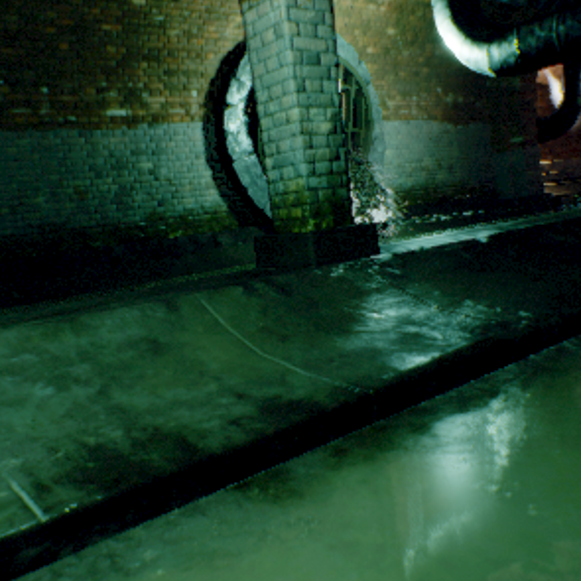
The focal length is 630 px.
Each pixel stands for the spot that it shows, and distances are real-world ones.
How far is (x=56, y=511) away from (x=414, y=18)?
11529 millimetres

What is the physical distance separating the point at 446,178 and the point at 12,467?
1201 centimetres

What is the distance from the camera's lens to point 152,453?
6.82ft

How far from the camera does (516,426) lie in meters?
2.29

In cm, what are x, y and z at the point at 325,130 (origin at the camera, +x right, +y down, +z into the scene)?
(24, -110, 425)

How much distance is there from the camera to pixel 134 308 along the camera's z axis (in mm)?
3197

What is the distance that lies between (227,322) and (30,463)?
4.47 ft

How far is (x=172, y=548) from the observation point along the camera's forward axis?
1.74 meters

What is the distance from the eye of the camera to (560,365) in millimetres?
2956

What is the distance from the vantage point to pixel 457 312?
3647 mm

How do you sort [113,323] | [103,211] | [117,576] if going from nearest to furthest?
[117,576], [113,323], [103,211]

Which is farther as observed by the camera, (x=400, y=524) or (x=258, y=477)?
(x=258, y=477)

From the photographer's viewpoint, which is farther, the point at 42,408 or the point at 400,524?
the point at 42,408

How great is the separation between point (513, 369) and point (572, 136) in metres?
25.9

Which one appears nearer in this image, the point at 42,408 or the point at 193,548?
the point at 193,548

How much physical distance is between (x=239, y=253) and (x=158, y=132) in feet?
6.86

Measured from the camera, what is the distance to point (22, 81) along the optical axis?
767cm

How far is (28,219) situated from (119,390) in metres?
5.98

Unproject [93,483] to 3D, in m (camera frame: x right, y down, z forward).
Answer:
(-0.58, 0.57, 1.90)

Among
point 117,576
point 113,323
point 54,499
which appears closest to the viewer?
point 117,576

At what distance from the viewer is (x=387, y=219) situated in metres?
11.7

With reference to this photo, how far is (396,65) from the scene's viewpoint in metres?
11.7

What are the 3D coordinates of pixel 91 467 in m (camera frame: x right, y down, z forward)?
(-0.63, 0.55, 2.01)
